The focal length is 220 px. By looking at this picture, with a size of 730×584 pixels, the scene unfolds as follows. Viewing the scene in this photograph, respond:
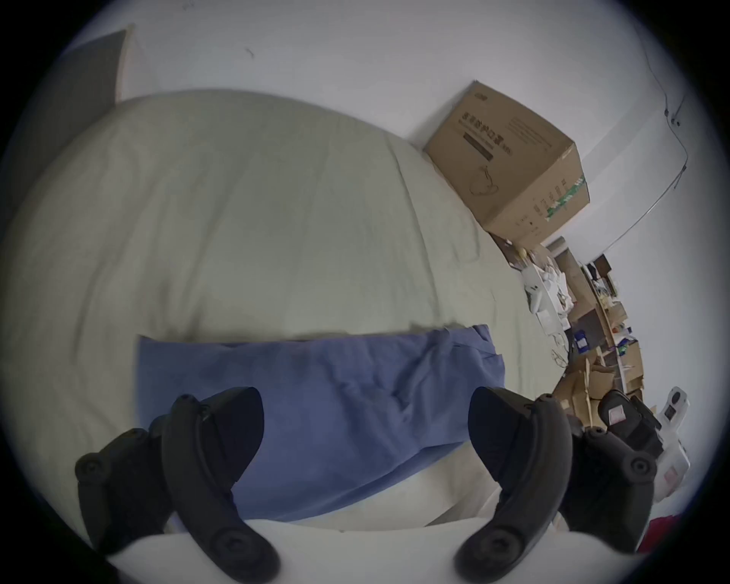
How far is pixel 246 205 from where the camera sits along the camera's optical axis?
0.249 m

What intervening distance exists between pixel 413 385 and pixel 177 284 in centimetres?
26.9

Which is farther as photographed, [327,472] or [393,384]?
[393,384]

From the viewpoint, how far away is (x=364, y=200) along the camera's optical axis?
382 mm

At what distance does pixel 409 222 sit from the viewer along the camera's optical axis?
41.8 cm

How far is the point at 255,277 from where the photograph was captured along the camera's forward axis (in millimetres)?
211

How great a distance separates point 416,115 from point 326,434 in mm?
1174

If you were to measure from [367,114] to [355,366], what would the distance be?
1015mm

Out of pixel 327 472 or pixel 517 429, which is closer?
pixel 517 429

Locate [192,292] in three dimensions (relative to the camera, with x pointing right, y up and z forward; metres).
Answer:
(-0.170, 0.000, 0.169)

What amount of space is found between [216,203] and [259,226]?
75 millimetres

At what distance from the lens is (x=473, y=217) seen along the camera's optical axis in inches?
27.29

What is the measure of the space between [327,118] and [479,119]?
0.640m

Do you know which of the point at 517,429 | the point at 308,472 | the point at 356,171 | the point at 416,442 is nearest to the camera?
the point at 517,429

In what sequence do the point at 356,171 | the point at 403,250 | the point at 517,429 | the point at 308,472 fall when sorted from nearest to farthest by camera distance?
the point at 517,429 < the point at 308,472 < the point at 403,250 < the point at 356,171

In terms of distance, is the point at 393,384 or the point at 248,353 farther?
the point at 393,384

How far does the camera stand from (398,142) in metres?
0.770

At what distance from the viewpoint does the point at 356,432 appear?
0.170 m

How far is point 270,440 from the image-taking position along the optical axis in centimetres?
13.6

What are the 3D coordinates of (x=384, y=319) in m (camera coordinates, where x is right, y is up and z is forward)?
(0.024, -0.034, 0.266)

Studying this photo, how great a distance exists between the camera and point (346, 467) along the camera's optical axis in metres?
0.149

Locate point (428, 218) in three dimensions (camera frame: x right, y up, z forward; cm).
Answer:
(14.9, 17.6, 47.7)

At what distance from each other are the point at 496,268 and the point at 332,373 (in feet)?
1.872
